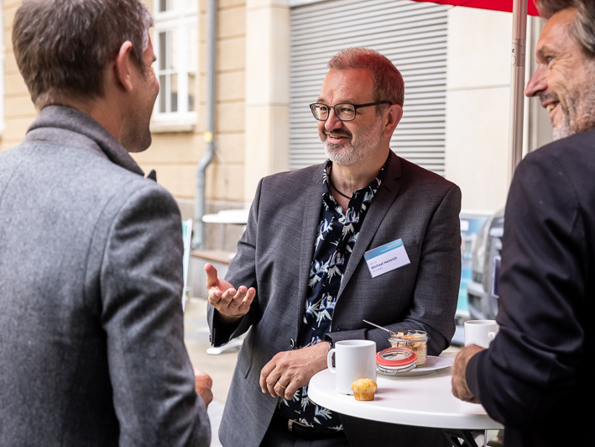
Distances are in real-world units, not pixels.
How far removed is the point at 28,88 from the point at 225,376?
451 centimetres

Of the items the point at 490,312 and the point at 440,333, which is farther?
the point at 490,312

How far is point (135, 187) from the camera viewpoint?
1.13 meters

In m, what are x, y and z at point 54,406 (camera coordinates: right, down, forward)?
(-0.37, 0.28, 1.12)

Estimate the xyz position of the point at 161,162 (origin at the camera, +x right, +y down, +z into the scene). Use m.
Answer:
(-1.85, -0.83, 9.91)

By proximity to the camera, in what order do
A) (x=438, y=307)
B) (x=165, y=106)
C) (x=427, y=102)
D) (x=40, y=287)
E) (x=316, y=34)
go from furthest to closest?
(x=165, y=106) > (x=316, y=34) > (x=427, y=102) > (x=438, y=307) > (x=40, y=287)

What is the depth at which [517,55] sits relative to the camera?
261 cm

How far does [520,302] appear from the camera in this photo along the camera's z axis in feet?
4.11

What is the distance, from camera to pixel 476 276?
5.36m

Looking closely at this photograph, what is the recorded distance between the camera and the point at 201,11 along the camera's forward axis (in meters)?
9.33

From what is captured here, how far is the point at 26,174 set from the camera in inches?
46.2

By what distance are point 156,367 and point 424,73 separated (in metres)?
6.25

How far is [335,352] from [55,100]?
884mm

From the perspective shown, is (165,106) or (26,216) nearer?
(26,216)

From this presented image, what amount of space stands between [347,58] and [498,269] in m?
3.01

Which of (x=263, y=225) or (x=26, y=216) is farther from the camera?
(x=263, y=225)

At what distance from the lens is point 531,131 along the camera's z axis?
5.84 meters

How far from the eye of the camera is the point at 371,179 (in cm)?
233

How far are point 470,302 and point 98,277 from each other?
467cm

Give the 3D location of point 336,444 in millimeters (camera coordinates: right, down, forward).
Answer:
(110, 626, 2080)

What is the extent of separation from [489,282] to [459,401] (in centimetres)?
360

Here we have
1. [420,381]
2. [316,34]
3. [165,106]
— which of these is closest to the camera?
[420,381]

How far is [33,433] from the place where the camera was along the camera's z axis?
112 cm
